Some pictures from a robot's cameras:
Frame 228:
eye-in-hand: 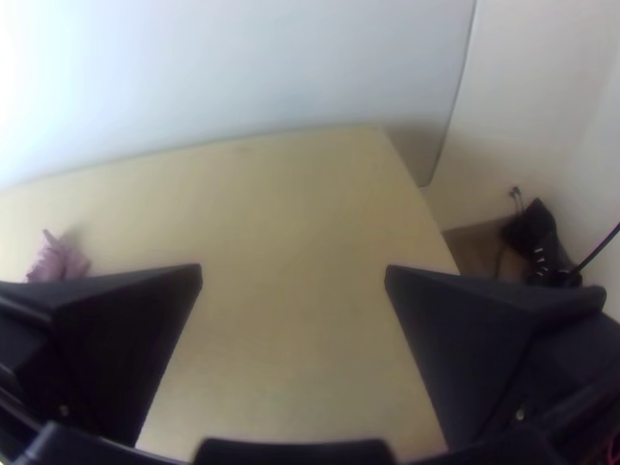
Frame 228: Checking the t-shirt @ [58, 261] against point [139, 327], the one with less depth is point [139, 327].
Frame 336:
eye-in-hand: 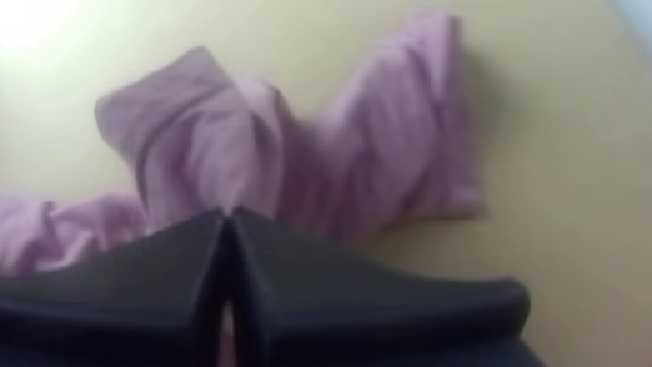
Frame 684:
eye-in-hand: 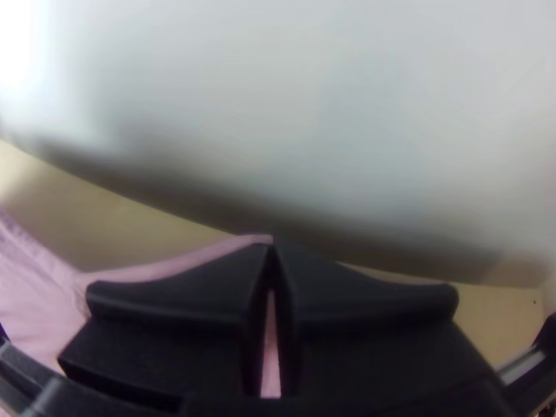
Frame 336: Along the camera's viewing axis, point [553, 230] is 29.5 centimeters out.
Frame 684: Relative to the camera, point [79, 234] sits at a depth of 26.3 centimeters.
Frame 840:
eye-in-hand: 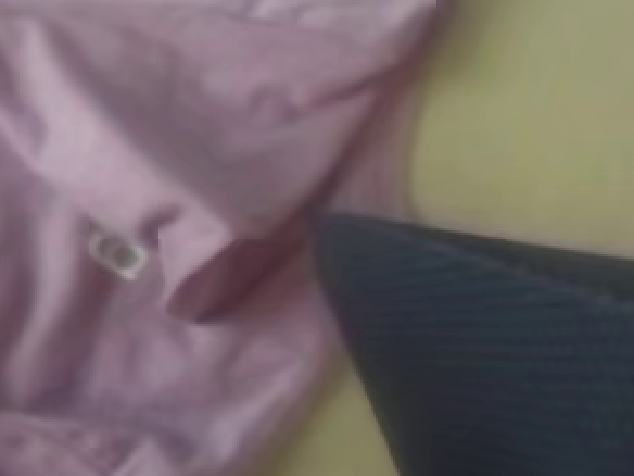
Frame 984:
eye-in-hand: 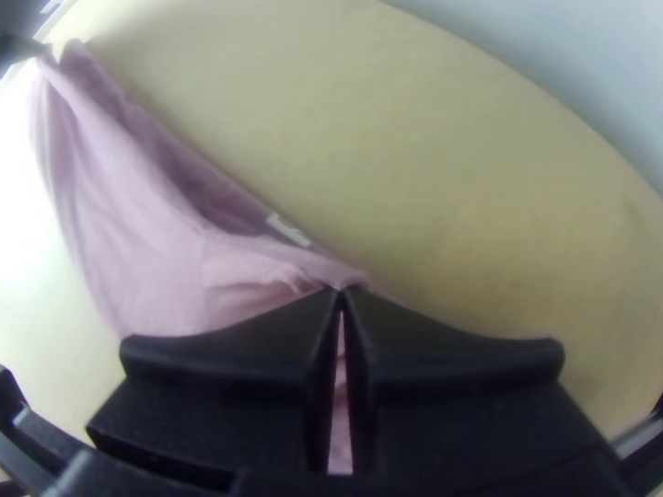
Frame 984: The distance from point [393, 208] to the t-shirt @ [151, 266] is 15.9 centimeters.
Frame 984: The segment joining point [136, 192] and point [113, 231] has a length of 3.5 centimeters.
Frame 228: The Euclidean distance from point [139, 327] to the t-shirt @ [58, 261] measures 51.9 centimeters.
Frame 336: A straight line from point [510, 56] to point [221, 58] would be 24.0 centimeters long.
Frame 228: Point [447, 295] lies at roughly 7.1 centimeters from the camera.
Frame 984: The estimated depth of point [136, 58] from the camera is 23.6 centimeters.
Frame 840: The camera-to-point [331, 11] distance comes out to 28.2 centimeters.
